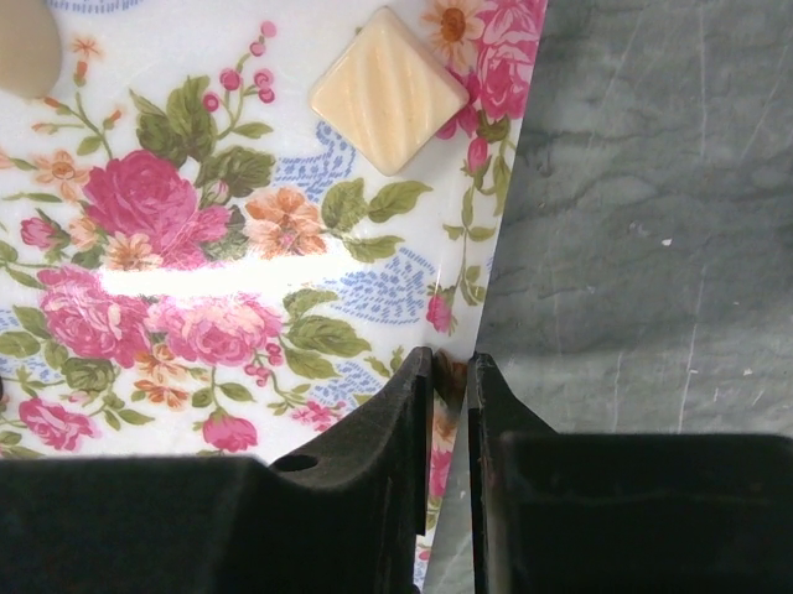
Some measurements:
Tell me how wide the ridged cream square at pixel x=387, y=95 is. Close to 24 millimetres.
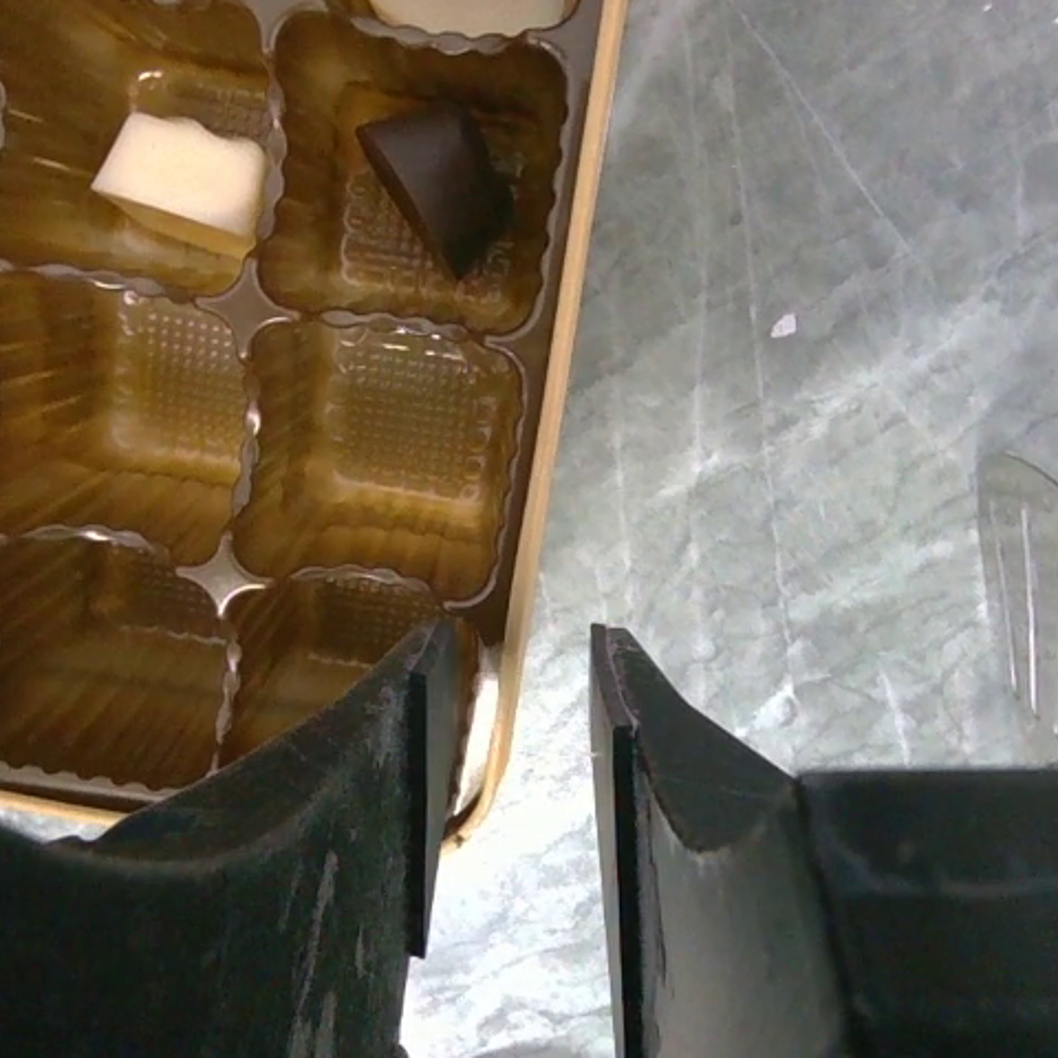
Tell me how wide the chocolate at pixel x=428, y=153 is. Close to 17 millimetres.
